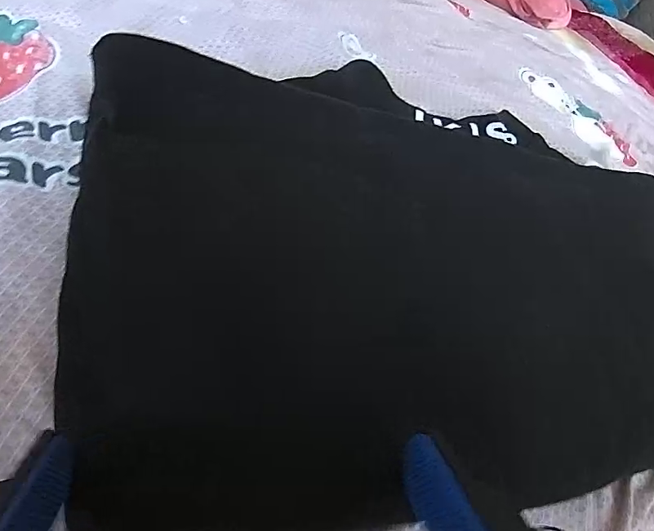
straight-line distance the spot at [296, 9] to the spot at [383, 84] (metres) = 0.14
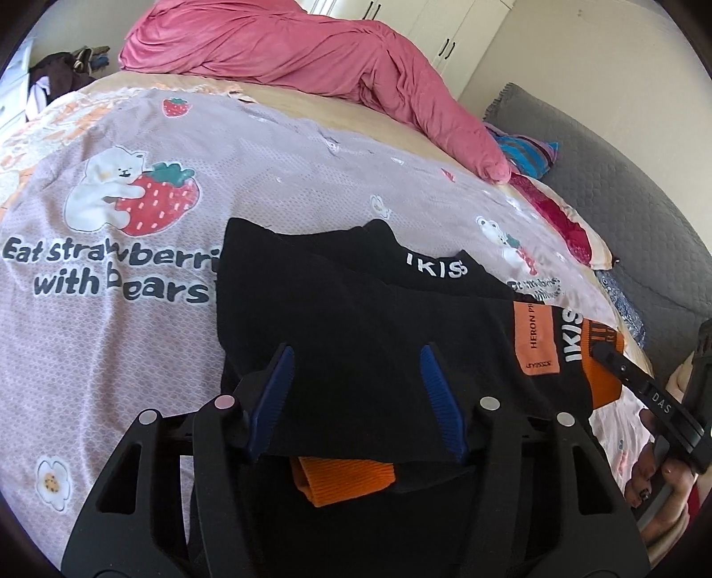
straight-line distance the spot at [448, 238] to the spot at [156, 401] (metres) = 0.37
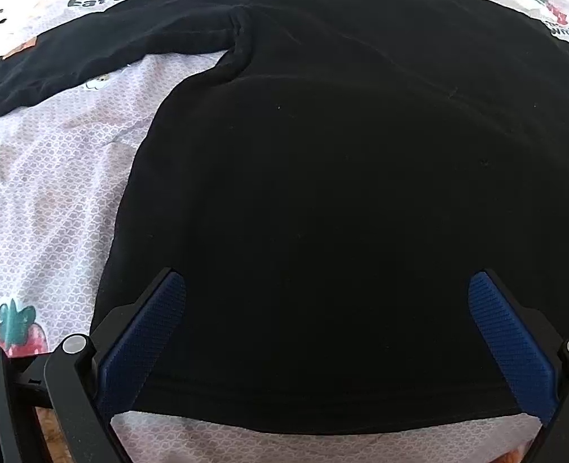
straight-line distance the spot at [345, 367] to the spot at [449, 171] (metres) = 0.12
